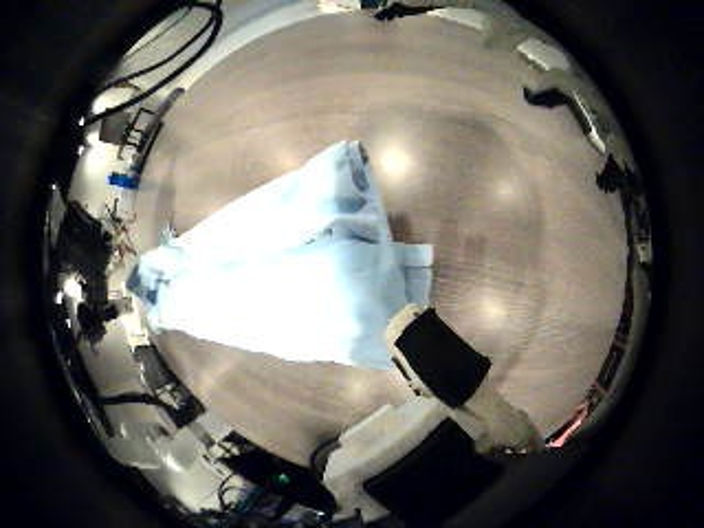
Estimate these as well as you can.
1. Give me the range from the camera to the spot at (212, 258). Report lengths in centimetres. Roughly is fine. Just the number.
18
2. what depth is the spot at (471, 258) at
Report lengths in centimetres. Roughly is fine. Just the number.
12
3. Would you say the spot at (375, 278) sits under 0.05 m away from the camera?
nope
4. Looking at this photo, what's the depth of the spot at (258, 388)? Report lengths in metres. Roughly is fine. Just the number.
0.18
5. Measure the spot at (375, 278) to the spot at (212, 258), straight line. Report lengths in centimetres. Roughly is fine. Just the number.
21
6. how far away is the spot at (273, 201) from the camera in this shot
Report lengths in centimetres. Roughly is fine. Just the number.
15
